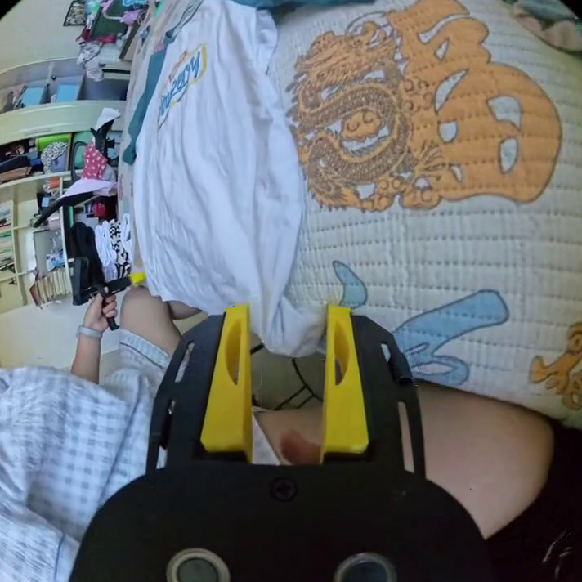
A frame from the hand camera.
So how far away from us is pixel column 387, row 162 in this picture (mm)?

The camera is 113 mm from pixel column 387, row 162.

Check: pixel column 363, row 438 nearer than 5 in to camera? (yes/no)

Yes

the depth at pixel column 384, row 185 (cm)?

About 11.7 cm from the camera.

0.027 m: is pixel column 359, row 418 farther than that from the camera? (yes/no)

Yes

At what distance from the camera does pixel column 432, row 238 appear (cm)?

Looks like 10.2 cm.

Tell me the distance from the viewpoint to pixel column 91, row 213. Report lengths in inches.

That's 70.0 in.

